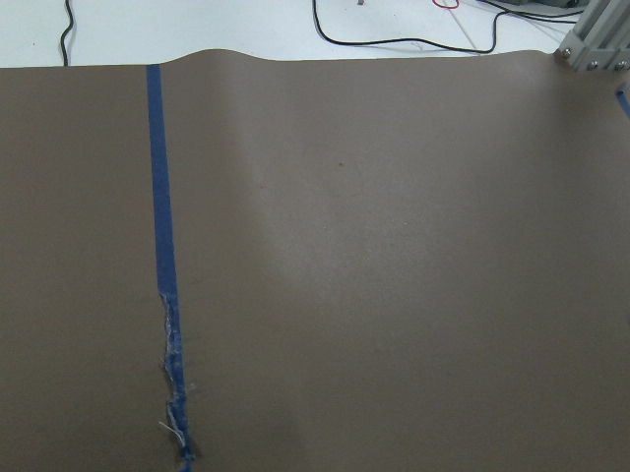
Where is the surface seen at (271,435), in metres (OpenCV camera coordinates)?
(-0.021, 0.093, 0.217)

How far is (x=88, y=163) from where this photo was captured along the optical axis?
29.0 cm

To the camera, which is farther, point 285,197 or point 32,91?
point 32,91

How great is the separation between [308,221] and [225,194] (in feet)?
0.18

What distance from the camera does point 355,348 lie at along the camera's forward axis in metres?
0.25

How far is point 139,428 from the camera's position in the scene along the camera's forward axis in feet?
0.69

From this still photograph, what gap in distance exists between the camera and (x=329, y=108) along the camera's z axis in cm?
35.0

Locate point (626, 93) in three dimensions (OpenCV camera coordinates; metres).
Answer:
(0.285, -0.133, 0.417)

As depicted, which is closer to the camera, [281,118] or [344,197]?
[344,197]

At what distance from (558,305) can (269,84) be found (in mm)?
256

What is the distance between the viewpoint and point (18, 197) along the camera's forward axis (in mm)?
269

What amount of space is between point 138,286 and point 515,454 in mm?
213

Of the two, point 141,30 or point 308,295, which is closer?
point 308,295

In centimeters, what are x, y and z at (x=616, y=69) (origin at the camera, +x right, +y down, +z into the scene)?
(28.2, -15.9, 42.7)

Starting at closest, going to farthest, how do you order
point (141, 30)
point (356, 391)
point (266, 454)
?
point (266, 454) → point (356, 391) → point (141, 30)

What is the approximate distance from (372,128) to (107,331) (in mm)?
227

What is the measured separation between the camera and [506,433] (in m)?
0.23

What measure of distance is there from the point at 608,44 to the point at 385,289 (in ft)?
1.06

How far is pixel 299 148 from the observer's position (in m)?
0.32

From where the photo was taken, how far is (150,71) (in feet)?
1.13

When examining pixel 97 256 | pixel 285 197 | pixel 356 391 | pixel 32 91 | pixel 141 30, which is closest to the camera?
pixel 356 391

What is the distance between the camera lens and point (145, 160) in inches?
11.71
